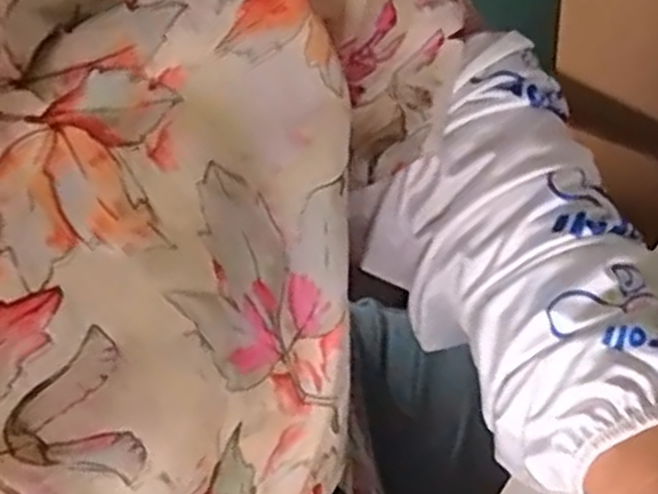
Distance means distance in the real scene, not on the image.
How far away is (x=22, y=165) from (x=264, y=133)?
69 millimetres

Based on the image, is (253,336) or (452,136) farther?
(452,136)

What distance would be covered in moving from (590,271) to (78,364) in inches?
6.61

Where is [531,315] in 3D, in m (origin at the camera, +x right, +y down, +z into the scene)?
(0.070, 0.023, 0.285)

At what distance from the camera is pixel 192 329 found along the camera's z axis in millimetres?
205

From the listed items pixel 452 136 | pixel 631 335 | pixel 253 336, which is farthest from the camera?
pixel 452 136

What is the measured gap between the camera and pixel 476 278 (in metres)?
0.310

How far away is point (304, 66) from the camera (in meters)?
0.253

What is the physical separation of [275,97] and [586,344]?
12.5cm

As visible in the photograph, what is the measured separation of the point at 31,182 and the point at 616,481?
182mm

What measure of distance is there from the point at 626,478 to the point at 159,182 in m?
0.161

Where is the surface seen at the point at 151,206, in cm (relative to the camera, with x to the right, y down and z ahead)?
(-4.0, -0.9, 21.3)

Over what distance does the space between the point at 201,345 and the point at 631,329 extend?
14.3cm

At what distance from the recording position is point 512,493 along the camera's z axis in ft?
1.091

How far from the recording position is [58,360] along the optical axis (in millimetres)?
195

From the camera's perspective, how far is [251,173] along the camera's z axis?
9.28 inches

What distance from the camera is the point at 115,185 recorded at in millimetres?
206

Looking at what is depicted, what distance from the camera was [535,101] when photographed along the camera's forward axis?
33.0cm

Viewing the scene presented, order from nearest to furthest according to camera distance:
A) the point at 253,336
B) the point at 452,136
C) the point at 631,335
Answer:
the point at 253,336 → the point at 631,335 → the point at 452,136

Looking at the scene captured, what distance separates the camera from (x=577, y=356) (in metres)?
0.269

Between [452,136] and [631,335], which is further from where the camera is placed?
[452,136]

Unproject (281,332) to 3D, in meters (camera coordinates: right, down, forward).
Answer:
(-0.012, 0.023, 0.234)

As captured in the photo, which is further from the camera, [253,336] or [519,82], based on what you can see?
[519,82]
